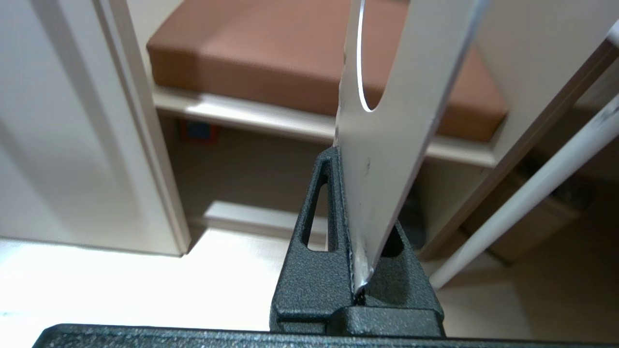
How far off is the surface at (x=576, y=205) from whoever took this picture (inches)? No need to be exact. 30 inches
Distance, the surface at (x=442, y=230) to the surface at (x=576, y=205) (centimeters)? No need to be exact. 33 centimeters
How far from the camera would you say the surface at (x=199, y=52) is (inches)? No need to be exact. 22 inches
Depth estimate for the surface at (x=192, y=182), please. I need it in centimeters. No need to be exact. 91 centimeters
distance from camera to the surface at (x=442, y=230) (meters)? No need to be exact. 0.79 meters
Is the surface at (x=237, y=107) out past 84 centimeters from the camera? Nope
